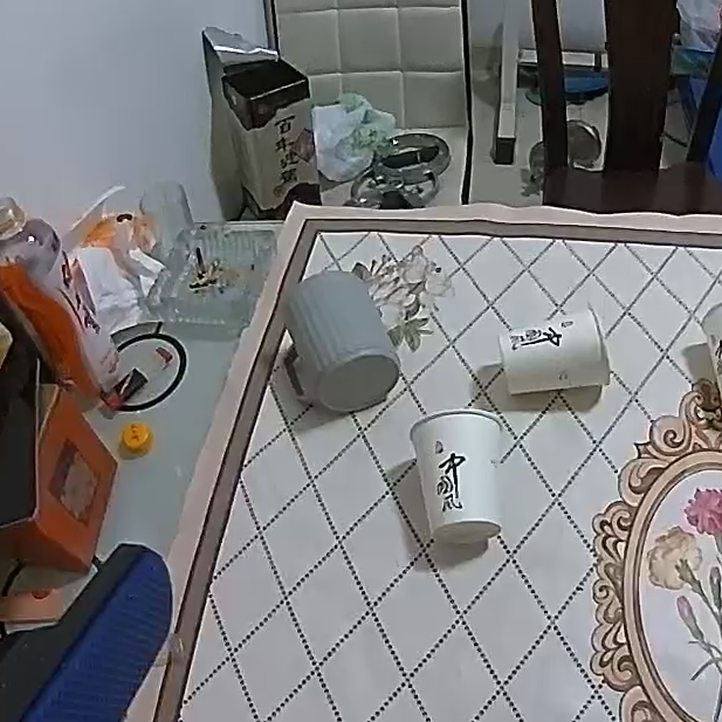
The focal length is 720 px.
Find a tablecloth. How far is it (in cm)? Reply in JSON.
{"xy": [337, 669], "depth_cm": 48.5}
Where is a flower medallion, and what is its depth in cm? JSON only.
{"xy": [717, 586], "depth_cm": 51.5}
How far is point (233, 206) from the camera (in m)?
1.28
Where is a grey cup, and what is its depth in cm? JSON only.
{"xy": [337, 343], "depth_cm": 60.4}
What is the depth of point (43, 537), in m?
0.48
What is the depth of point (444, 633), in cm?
50.3
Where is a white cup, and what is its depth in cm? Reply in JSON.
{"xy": [556, 352], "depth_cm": 60.6}
